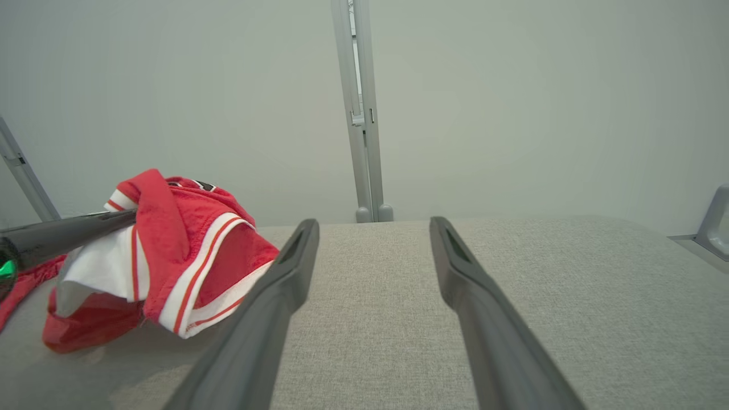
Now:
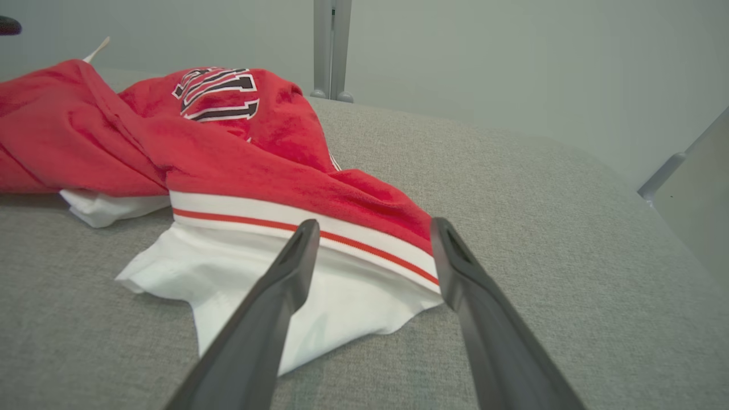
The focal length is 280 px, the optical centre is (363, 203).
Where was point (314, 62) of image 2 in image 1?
[355, 186]
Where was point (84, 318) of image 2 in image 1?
out of view
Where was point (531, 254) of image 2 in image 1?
[593, 337]
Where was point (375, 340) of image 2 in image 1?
out of view
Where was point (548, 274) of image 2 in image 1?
[614, 353]
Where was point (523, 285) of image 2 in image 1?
[593, 368]
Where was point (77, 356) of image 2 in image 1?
out of view
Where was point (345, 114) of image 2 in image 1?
[398, 234]
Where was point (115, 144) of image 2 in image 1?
hidden
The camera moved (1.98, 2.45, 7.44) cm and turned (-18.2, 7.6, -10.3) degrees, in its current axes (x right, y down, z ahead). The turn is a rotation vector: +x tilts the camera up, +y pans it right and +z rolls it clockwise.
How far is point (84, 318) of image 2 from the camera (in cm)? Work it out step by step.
In image 1: out of view, so can't triangulate
Estimated depth ≈ 13.2 cm
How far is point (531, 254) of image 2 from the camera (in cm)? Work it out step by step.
In image 1: (593, 337)
Lens distortion: too large to triangulate
Estimated depth ≈ 20.6 cm
